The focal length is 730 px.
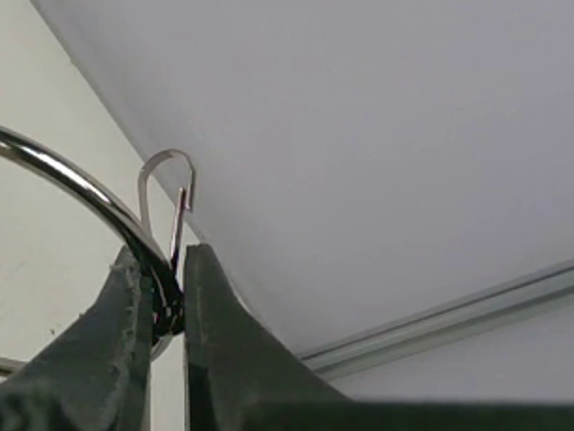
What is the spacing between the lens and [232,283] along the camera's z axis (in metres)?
0.890

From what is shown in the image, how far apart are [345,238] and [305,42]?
225mm

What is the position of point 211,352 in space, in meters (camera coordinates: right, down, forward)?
(-0.009, 0.016, 0.088)

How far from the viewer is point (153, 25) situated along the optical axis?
0.759 meters

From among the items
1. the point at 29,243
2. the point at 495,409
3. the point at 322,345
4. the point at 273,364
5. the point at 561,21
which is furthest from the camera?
the point at 322,345

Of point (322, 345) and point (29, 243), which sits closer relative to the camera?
point (29, 243)

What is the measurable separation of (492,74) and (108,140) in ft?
1.280

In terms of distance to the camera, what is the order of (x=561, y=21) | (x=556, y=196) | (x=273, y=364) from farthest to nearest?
1. (x=556, y=196)
2. (x=561, y=21)
3. (x=273, y=364)

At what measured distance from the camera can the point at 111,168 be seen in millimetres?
754

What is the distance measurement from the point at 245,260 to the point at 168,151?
0.536 ft

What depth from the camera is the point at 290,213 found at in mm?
834

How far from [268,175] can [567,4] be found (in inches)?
13.16

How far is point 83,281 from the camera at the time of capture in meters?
0.653

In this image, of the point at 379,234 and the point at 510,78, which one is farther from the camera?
the point at 379,234

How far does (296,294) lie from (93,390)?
81.6cm

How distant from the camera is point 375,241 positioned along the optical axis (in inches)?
32.57

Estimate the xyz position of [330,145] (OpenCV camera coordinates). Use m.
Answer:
(0.043, -0.074, 0.783)

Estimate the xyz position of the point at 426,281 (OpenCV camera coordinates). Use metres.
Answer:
(0.148, 0.070, 0.836)

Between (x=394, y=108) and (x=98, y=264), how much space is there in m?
0.329

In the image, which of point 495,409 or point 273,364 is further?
point 273,364

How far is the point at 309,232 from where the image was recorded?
2.752 ft

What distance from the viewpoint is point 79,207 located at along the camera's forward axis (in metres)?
0.689

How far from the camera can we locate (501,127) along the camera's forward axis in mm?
735
